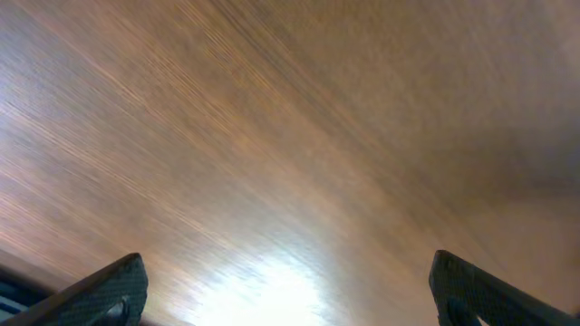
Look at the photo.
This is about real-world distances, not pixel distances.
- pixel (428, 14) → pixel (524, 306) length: 0.33 m
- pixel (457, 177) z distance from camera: 0.38 m
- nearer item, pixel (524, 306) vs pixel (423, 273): Pixel (524, 306)
